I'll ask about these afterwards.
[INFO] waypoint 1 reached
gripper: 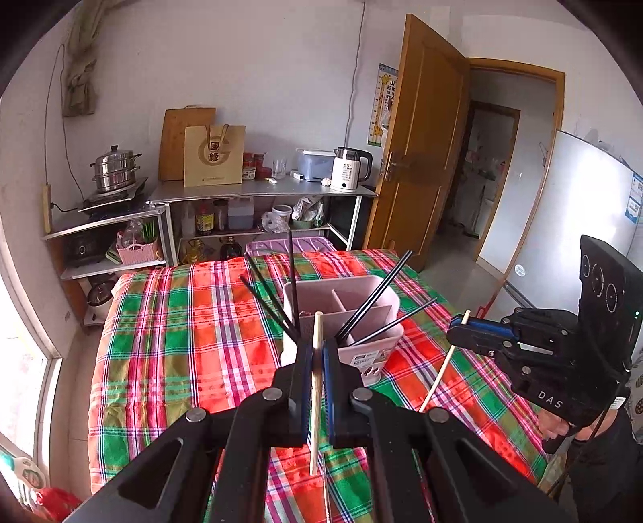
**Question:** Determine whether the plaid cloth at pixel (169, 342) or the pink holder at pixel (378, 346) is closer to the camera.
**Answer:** pink holder

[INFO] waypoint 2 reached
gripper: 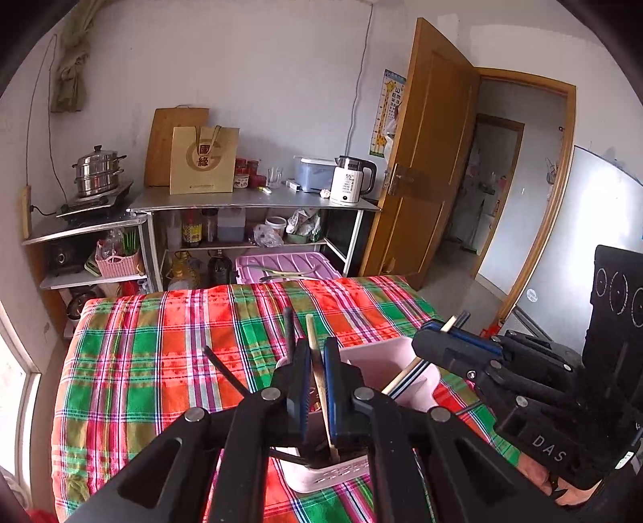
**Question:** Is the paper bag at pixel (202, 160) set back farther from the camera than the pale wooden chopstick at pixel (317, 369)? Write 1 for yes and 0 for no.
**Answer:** 1

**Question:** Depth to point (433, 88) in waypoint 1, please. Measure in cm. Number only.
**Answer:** 107

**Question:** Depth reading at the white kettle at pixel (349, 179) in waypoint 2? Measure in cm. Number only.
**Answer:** 110

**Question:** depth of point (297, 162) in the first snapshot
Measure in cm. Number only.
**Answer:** 150

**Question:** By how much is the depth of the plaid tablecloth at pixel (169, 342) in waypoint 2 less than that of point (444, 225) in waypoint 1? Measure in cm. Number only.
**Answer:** 289

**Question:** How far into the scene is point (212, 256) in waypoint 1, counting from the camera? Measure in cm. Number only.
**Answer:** 152

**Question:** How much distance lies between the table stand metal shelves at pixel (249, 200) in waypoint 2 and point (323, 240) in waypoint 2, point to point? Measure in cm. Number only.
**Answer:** 67

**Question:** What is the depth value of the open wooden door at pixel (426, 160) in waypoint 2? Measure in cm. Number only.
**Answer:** 125

